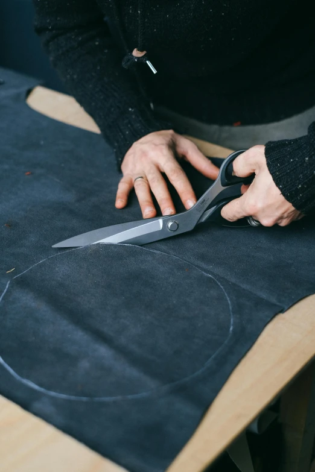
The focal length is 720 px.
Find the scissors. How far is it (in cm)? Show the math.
Location: (179, 220)
Edges: (54, 247), (253, 176)
Apparent span = sqrt((253 - 54)**2 + (247 - 176)**2) = 211 px
Real span ~ 27.4 cm
Distance from the camera = focal length * real span / apparent span = 720 * 27.4 / 211 = 93.5 cm
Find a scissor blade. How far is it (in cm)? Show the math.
Location: (119, 234)
Edges: (52, 246), (161, 228)
Apparent span = sqrt((161 - 52)**2 + (246 - 228)**2) = 110 px
Real span ~ 14.1 cm
Distance from the camera = focal length * real span / apparent span = 720 * 14.1 / 110 = 92.3 cm
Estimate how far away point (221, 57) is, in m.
1.114
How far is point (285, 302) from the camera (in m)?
0.836
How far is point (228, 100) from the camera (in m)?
1.214
